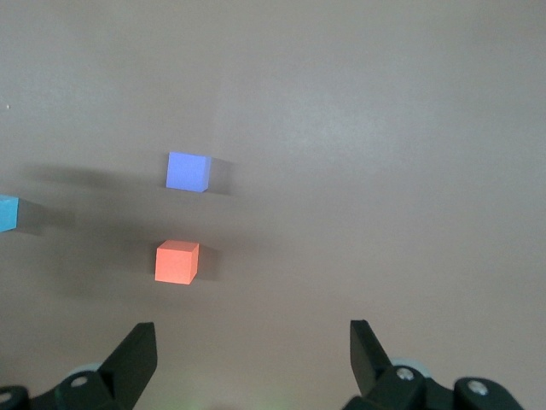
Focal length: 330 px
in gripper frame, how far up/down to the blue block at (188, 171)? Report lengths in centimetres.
7.3 up
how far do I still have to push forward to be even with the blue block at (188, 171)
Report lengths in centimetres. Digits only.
39.7
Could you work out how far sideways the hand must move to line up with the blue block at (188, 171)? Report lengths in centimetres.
12.9 left
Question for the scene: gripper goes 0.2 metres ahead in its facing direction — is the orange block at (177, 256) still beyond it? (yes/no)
Yes
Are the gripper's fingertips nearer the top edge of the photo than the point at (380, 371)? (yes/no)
Yes
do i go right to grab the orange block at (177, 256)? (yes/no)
No
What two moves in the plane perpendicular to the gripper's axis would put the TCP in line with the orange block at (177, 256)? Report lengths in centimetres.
15.7 left; 7.6 down
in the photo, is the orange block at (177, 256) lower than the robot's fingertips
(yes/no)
No
